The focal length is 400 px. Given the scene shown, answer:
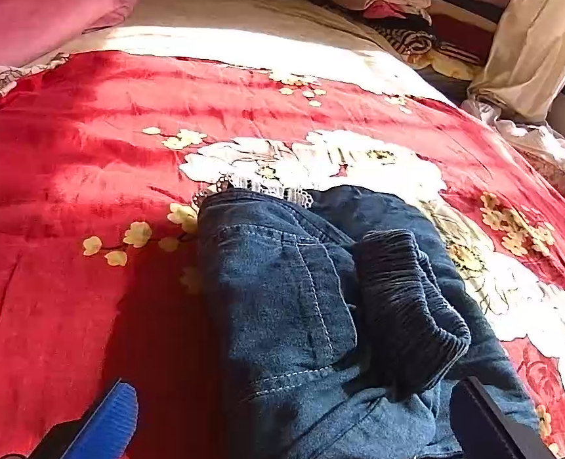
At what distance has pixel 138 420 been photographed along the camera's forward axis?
0.17 m

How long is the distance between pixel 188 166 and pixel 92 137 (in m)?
0.10

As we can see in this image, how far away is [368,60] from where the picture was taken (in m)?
0.92

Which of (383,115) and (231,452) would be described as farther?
(383,115)

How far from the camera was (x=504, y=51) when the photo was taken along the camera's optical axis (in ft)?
4.91

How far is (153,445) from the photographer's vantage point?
163 millimetres

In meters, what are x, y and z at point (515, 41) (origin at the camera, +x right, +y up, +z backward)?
(1.024, 0.878, -1.461)

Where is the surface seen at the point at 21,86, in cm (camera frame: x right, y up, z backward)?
(-32.9, 19.2, -41.5)

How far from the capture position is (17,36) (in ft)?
1.62

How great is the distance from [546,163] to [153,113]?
142.7cm

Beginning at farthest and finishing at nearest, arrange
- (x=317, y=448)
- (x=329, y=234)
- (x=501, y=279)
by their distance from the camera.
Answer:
(x=501, y=279) → (x=329, y=234) → (x=317, y=448)

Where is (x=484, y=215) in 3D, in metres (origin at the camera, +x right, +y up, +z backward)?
(0.229, 0.020, -0.421)

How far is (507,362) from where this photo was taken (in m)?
0.22

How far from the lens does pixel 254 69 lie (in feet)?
2.02

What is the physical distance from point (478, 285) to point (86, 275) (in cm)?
29.9

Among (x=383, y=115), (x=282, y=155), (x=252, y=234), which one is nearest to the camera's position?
(x=252, y=234)

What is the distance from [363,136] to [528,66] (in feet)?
4.89

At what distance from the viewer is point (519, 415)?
0.623 ft

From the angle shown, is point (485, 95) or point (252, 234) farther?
point (485, 95)

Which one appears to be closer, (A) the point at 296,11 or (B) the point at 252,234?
(B) the point at 252,234

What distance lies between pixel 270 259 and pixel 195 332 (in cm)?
6.3

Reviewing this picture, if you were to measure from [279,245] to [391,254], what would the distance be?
0.198ft

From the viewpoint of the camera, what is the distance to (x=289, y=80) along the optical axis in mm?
598
